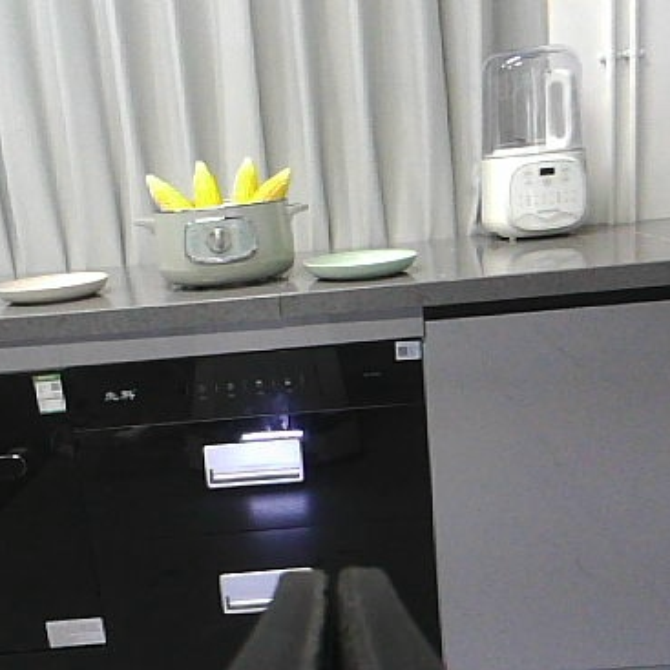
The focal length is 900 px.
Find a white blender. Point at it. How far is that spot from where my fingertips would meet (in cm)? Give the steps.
Where the fingertips would meet: pixel (336, 636), depth: about 12.0 cm
White blender: pixel (532, 146), depth: about 180.9 cm
Forward = object depth - fingertip depth = 180.9 - 12.0 = 168.9 cm
Right of the fingertips: about 39.1 cm
Down from the fingertips: about -55.6 cm
Straight-line distance = sqrt(forward^2 + right^2 + down^2) = sqrt(168.9^2 + 39.1^2 + (-55.6)^2) = 182.1 cm
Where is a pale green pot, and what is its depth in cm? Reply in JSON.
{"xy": [221, 243], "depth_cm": 147.8}
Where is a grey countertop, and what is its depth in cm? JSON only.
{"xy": [554, 274], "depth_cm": 140.2}
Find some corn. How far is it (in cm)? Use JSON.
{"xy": [203, 187], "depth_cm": 164.7}
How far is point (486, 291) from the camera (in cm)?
141.0
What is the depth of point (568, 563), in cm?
155.6
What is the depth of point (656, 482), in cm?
150.9
